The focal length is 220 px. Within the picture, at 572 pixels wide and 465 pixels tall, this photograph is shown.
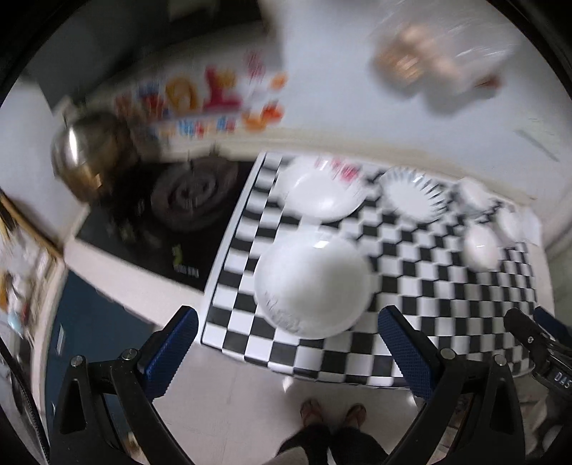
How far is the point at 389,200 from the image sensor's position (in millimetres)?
455

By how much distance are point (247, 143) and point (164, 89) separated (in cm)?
32.6

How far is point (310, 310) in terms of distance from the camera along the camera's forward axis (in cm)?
35.5

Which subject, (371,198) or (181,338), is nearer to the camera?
(181,338)

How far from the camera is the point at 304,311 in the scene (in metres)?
0.355

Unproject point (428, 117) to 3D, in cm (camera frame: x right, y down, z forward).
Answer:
(33.8, -29.7, 37.8)

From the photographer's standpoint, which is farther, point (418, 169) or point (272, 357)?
point (418, 169)

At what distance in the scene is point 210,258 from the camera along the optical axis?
41.4cm

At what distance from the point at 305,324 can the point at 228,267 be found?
180mm

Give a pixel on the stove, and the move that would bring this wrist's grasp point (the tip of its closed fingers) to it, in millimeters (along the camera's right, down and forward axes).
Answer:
(195, 200), offset (-217, -132, 345)

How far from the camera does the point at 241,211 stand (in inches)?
18.24

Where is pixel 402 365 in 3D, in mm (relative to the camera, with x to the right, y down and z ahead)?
(53, 56, 78)

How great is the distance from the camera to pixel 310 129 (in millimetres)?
522

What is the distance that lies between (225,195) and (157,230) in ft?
0.632

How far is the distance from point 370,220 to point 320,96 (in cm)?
31.4

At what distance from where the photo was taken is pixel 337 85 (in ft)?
1.281

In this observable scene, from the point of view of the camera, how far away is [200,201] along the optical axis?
1.553 feet

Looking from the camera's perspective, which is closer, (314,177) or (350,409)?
(314,177)
